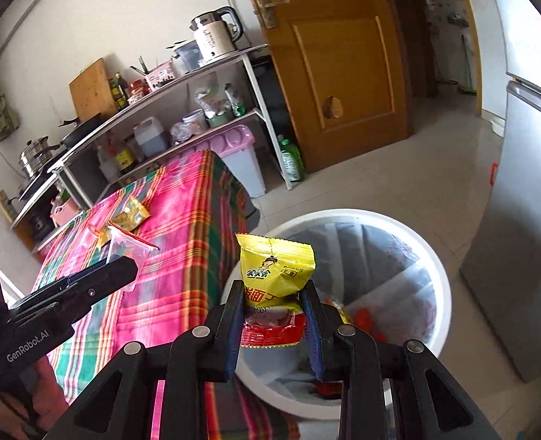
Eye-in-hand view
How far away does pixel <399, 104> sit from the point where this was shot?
The z-distance from the camera to pixel <399, 104> is 110.7 cm.
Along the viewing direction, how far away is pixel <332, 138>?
The distance between the lens and pixel <332, 138> is 115.5 cm.
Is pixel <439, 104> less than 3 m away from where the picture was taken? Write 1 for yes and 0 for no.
1
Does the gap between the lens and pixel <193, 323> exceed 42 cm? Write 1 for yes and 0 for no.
0
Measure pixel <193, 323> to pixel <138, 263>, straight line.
A string stretched from pixel <193, 323> to pixel <138, 263> would measure 7.7 cm.
